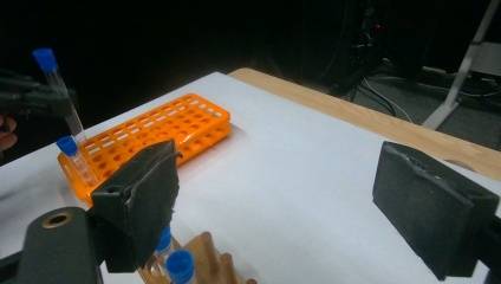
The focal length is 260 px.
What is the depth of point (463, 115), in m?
1.499
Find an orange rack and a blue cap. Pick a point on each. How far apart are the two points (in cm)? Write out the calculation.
Orange rack: at (188, 121), depth ≈ 42.4 cm
Blue cap: at (180, 263), depth ≈ 15.3 cm
Offset across the image ≈ 12.2 cm
Depth offset = 42.4 - 15.3 = 27.1 cm
Straight-line distance = √(offset across the image² + depth offset²) = √(12.2² + 27.1²) = 29.7 cm
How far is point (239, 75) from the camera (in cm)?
69.9
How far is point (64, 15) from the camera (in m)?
0.821
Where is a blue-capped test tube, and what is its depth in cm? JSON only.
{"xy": [43, 53], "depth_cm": 25.7}
